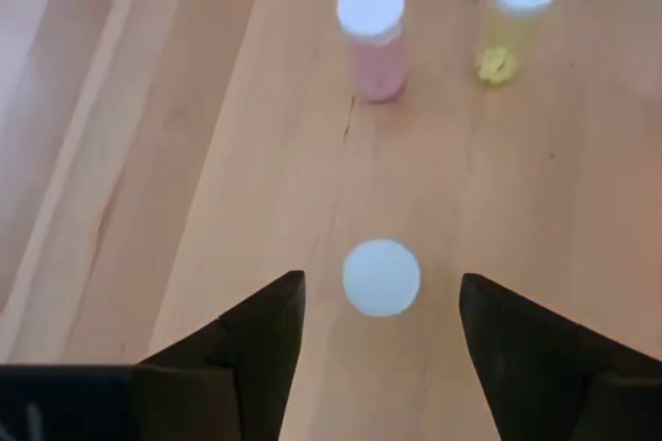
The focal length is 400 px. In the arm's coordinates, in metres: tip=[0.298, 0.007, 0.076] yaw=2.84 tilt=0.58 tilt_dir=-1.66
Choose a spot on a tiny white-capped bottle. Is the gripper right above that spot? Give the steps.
Tiny white-capped bottle: pixel (370, 17)
Where the gripper would land: (388, 297)
Offset right in the image ≈ -0.004 m
Offset up in the image ≈ 0.108 m
Image right, in the arm's axes = (cos(yaw), sin(yaw)) = (cos(2.84), sin(2.84)) = (-0.955, 0.297)
Image up, in the arm's axes = (-sin(yaw), cos(yaw)) = (-0.297, -0.955)
Move = offset right * image right + offset up * image up = -0.004 * (-0.955, 0.297) + 0.108 * (-0.297, -0.955) = (-0.028, -0.104) m
Goal = tip + move = (0.298, 0.007) + (-0.028, -0.104) = (0.270, -0.097) m
Length of the move = sqrt((-0.028)^2 + (-0.104)^2) = 0.108 m
Lined up (within 0.02 m)? 0.108 >= 0.02, so no
